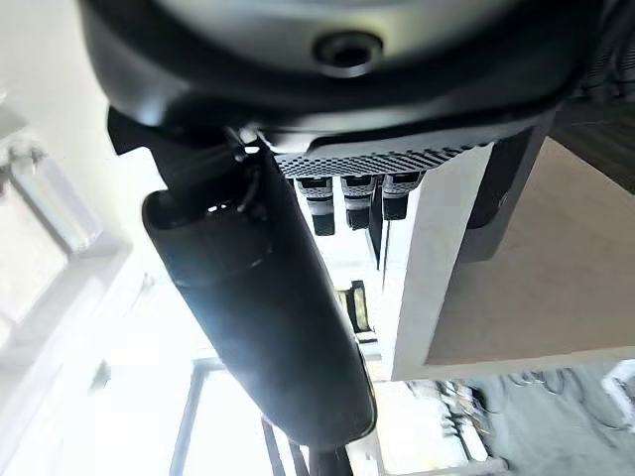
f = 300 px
Seen from the camera, the spot at (118, 51) lies at a depth of 1.7 in.
In the real scene, the spot at (396, 343) and the spot at (415, 281) are separated by 5.6 in, point to point.
Seen from the camera, the spot at (236, 330) lies at a depth of 2.7 in.
The distance between the lens and the spot at (396, 343) is 18.6 in.
Between the spot at (252, 141) and the spot at (284, 427), the greater distance from the camera belongs to the spot at (284, 427).
In this image, the depth of the spot at (415, 281) is roughly 14.9 in.
Along the camera's viewing axis, the spot at (404, 335) is 18.1 in out.
